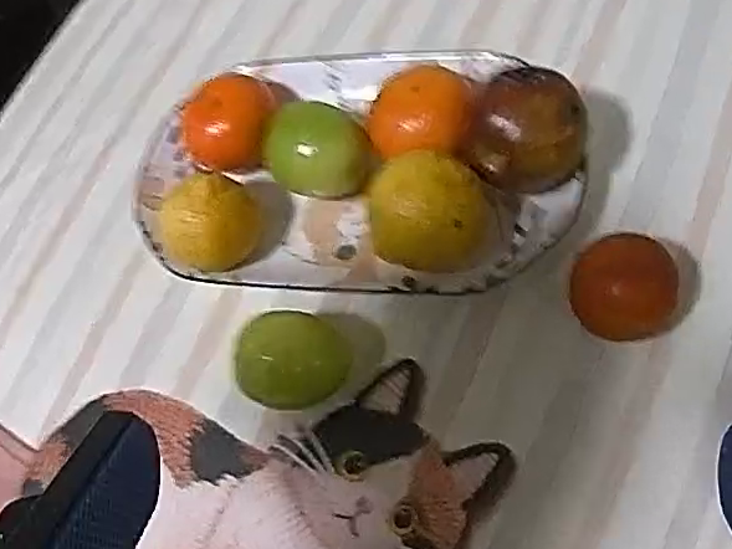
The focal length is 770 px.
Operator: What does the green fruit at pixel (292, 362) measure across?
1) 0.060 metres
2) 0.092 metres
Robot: 1
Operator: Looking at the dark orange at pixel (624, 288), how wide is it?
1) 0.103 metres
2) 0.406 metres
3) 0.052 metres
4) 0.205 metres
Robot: 3
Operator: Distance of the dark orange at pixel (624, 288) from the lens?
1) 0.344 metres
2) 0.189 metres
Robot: 1
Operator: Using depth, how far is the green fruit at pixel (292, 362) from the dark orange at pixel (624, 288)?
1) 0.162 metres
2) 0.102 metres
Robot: 1
